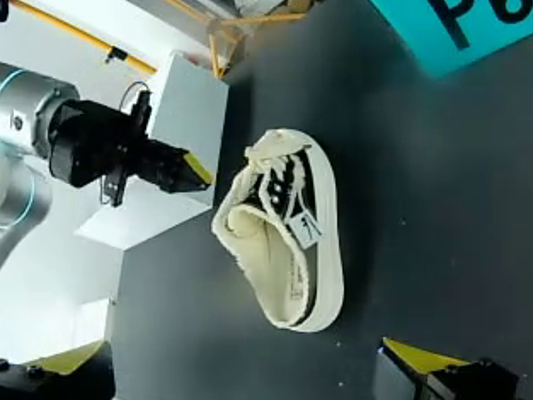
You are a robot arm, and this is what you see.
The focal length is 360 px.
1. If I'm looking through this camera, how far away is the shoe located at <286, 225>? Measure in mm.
344 millimetres
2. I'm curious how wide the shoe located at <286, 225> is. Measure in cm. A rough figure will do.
13 centimetres
